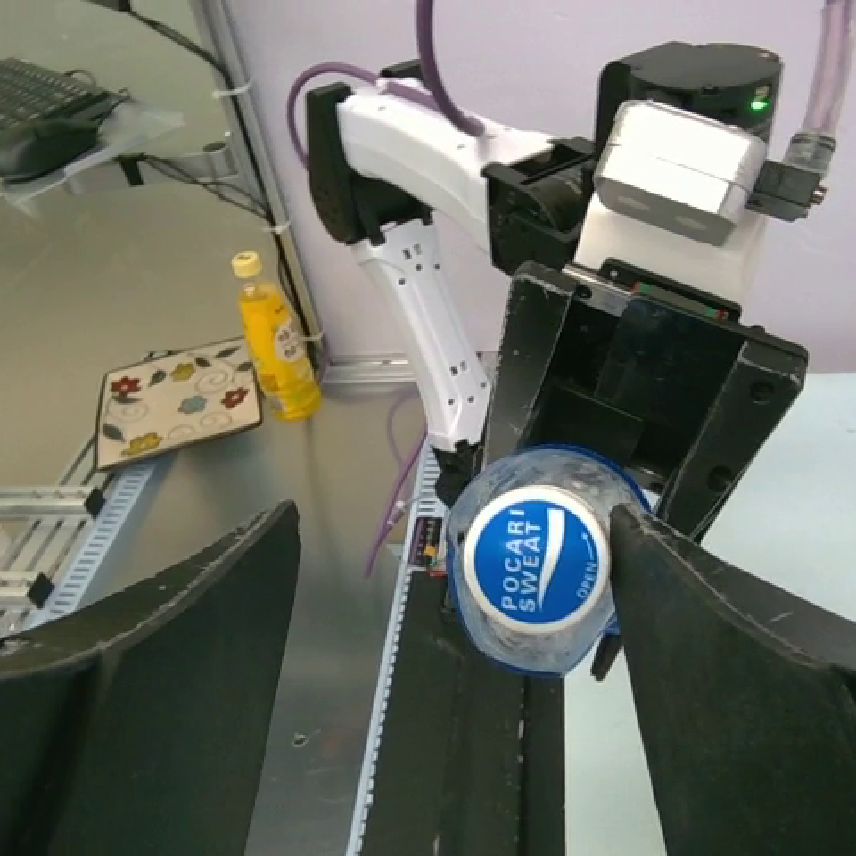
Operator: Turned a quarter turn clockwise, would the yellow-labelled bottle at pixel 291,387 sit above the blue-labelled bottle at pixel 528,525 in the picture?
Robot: yes
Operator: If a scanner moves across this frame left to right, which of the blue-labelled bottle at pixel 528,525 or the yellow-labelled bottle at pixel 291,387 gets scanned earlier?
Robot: the yellow-labelled bottle
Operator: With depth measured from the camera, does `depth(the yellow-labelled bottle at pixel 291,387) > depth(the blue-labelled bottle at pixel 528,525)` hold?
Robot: yes
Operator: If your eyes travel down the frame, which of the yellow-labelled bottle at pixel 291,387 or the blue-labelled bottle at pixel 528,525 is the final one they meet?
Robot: the blue-labelled bottle
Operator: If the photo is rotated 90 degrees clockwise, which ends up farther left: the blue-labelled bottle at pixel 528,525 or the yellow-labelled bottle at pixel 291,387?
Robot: the blue-labelled bottle
